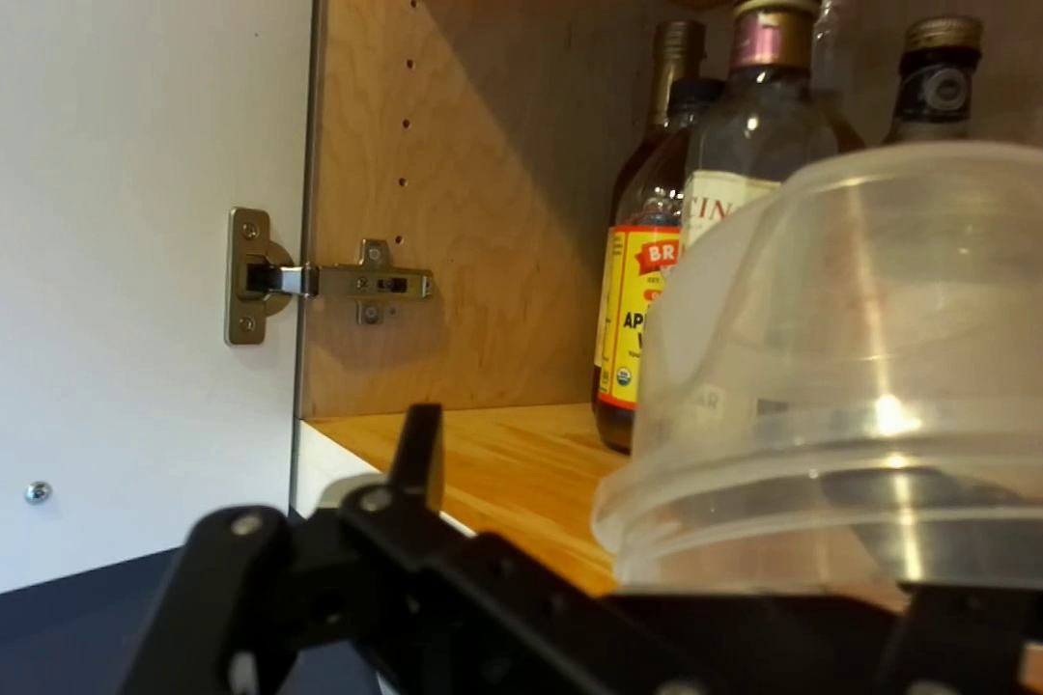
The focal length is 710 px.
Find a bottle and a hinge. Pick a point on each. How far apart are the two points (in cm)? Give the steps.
Bottle: at (942, 54), depth ≈ 31.5 cm
Hinge: at (267, 278), depth ≈ 34.9 cm
Gap in the image plane ≈ 32.6 cm
Depth gap = 34.9 - 31.5 = 3.4 cm
Total distance = √(gap in the image plane² + depth gap²) = √(32.6² + 3.4²) = 32.8 cm
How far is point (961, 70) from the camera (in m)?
0.314
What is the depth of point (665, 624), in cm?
8.9
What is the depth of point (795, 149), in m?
0.253
